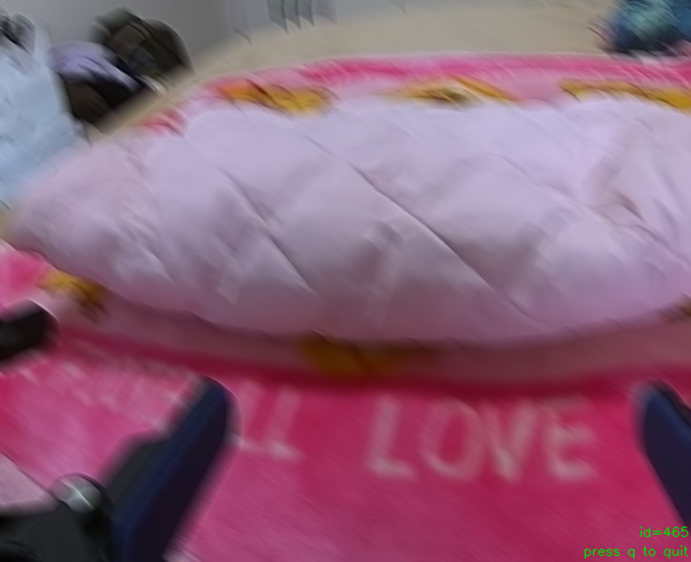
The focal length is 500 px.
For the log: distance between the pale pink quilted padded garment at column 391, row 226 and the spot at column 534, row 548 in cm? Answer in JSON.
{"answer_cm": 18.7}

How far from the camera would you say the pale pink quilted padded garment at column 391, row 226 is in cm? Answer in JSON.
{"answer_cm": 28.1}

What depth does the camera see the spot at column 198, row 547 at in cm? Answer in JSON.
{"answer_cm": 23.3}

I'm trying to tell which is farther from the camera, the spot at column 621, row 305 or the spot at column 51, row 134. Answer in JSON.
{"answer": "spot at column 51, row 134"}

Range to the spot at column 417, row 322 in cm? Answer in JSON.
{"answer_cm": 28.2}

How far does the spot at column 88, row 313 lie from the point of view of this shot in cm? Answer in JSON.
{"answer_cm": 42.2}

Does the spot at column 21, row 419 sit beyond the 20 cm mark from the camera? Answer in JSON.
{"answer": true}

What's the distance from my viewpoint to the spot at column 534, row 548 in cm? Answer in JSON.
{"answer_cm": 19.7}

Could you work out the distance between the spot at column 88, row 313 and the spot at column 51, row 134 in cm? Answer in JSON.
{"answer_cm": 151.0}

